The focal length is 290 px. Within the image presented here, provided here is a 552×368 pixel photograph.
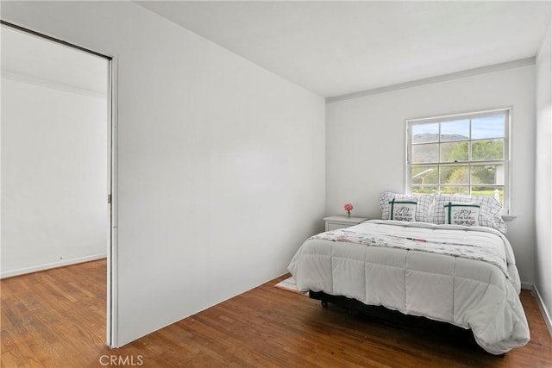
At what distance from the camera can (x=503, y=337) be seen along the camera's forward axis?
1772 millimetres

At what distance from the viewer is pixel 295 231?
4188mm

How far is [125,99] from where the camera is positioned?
7.37ft

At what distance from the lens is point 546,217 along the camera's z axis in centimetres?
255

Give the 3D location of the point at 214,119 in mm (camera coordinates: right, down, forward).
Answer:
(-624, -654, 2982)

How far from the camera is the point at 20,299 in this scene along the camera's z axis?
3.04m

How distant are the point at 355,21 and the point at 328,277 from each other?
221 cm

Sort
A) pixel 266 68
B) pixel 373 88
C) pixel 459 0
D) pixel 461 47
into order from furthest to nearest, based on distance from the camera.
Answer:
pixel 373 88, pixel 266 68, pixel 461 47, pixel 459 0

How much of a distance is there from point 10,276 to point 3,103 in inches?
86.5

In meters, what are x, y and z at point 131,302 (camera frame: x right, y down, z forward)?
(-1.11, 0.92, 2.27)

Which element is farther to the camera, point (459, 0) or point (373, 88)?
point (373, 88)

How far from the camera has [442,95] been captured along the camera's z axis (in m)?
3.84

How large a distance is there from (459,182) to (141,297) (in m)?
3.83

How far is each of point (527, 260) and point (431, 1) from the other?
9.86 ft

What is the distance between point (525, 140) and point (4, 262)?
644 cm

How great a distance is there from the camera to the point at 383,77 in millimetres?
3910

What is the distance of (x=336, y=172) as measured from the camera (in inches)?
188

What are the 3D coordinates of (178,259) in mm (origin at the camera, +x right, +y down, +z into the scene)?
(-865, 677, 2631)

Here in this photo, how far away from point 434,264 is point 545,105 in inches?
73.5

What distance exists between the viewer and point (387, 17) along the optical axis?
8.07 feet

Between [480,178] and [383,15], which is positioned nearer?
[383,15]

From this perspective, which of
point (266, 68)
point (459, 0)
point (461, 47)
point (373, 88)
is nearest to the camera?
point (459, 0)

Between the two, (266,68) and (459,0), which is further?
(266,68)
